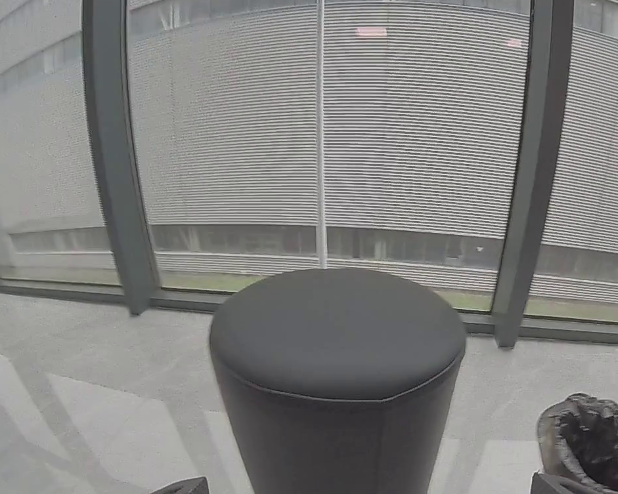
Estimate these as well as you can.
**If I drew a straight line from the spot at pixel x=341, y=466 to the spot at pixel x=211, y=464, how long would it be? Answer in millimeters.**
Approximately 512 millimeters.

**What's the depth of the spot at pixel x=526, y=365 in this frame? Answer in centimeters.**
Approximately 89.2 centimeters.

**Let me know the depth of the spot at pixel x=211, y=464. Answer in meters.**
Approximately 0.668 meters.

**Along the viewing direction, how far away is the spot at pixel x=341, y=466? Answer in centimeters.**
Approximately 30.8 centimeters.

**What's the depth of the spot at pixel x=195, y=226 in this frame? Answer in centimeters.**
Approximately 134.4 centimeters.

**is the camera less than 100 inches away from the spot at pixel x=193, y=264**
Yes.

